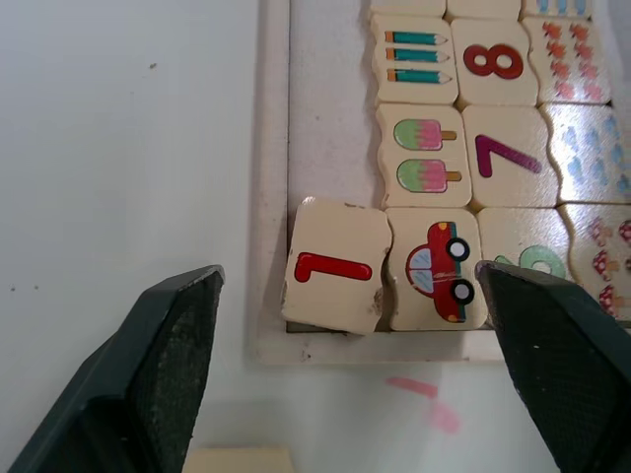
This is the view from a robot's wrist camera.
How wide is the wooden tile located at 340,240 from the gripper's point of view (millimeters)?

25 millimeters

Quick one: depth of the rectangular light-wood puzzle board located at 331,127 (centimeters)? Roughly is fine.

12 centimeters

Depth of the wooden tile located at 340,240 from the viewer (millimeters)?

109 millimeters

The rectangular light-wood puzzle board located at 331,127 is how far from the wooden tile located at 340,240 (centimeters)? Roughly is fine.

4 centimeters

